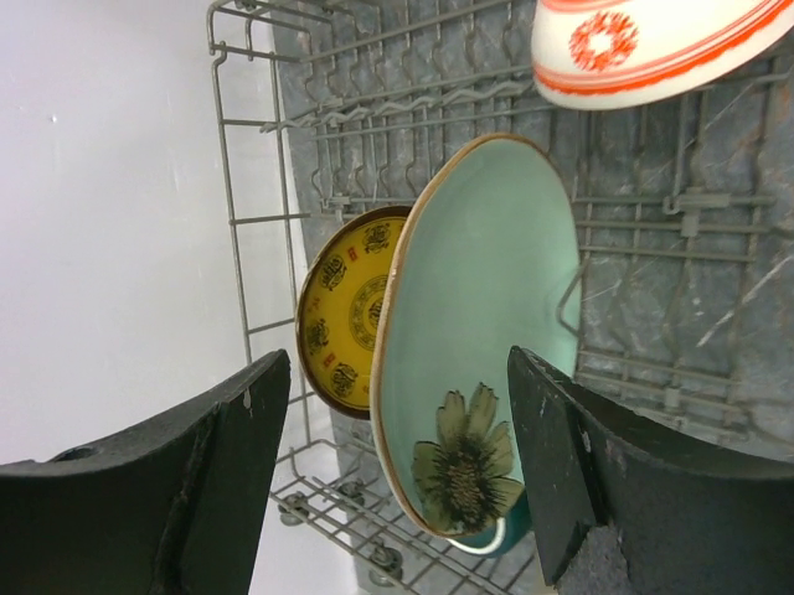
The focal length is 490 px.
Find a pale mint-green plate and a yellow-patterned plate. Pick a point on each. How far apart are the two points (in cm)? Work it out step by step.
Pale mint-green plate: at (486, 257), depth: about 24.7 cm
Yellow-patterned plate: at (340, 303), depth: about 32.7 cm
Offset in the image plane: about 8.8 cm
Depth offset = 32.7 - 24.7 = 8.0 cm
Total distance = sqrt(offset in the image plane^2 + depth offset^2) = sqrt(8.8^2 + 8.0^2) = 11.9 cm
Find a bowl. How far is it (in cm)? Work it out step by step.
Location: (604, 55)
Edges: (532, 55), (756, 55)
Size in pixels = 756 - 532 = 224 px
Physical size: about 8.7 cm
Depth = focal length * physical size / size in pixels = 490 * 8.7 / 224 = 19.0 cm
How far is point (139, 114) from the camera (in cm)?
42.6
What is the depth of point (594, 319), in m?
0.319
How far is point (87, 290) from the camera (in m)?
0.402
